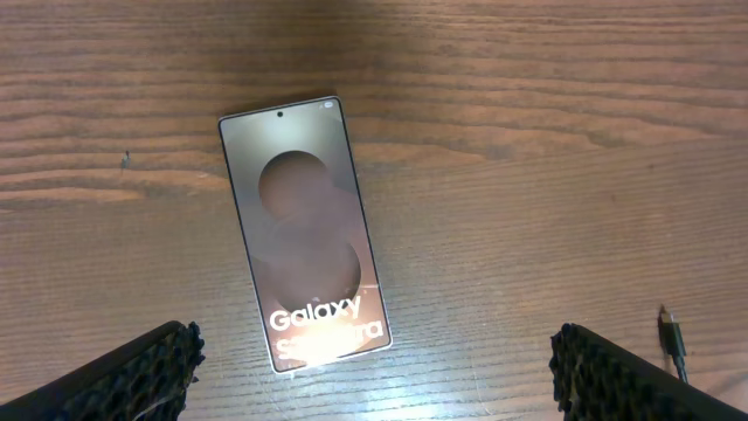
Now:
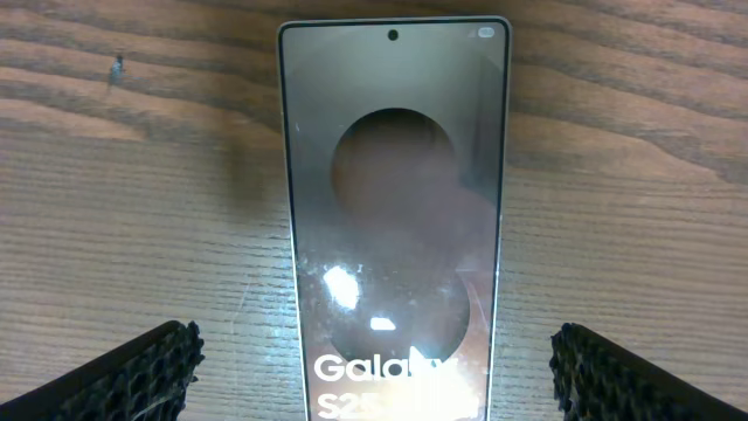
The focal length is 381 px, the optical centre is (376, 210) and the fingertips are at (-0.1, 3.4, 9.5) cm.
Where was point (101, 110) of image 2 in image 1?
[117, 184]
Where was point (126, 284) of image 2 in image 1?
[138, 294]
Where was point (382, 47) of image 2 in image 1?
[276, 121]
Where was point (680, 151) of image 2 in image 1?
[458, 147]
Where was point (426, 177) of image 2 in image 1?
[314, 186]
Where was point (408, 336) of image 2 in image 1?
[325, 287]
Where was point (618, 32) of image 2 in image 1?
[403, 93]
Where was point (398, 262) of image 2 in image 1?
[310, 242]
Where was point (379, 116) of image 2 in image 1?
[281, 157]
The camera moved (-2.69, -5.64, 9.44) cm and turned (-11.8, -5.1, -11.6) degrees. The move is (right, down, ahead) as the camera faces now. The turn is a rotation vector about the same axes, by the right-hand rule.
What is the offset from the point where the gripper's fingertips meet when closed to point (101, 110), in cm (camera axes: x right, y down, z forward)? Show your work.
In image 1: (117, 184)
Lens distortion: small
Corrected for the turn = (117, 184) rotated by (11.8, 5.1, 11.6) degrees = (171, 58)
Parallax in x = 171 − 101 = 70 px
Pixels from centre = 171 − 376 = -205 px
Depth = (focal length × move right − pixels from centre × move ahead) / parallax = (381 × (-2.69) − (-205) × 9.44) / 70 = (-1024.89 − (-1935.2)) / 70 = 910.31 / 70 = 13.0 cm
Right of the camera ≈ -9.5 cm
Down from the camera ≈ -3.5 cm
From the fingertips = (right, down, depth) − fingertips = (-9.5, -3.5, 13.0) − (-0.1, 3.4, 9.5) = (-9.4, -6.9, 3.5) cm
Between the fingers? no
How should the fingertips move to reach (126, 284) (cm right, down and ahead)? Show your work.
In image 1: (138, 294)
Lens distortion: small
Corrected for the turn = (138, 294) rotated by (11.8, 5.1, 11.6) degrees = (181, 170)
Parallax in y = 170 − 284 = -114 px
Pixels from centre = 170 − 210 = -40 px
Depth = (focal length × move down − pixels from centre × move ahead) / parallax = (381 × (-5.64) − (-40) × 9.44) / (-114) = (-2148.84 − (-377.6)) / (-114) = -1771.24 / (-114) = 15.5 cm
Right of the camera = (x − centre x) × depth / focal length = (126 − 376) × 15.5 / 381 = -10.2 cm
Down from the camera = (y − centre y) × depth / focal length = (284 − 210) × 15.5 / 381 = 3.0 cm
From the fingertips = (right, down, depth) − fingertips = (-10.2, 3.0, 15.5) − (-0.1, 3.4, 9.5) = (-10.1, -0.4, 6.0) cm
Between the fingers? no
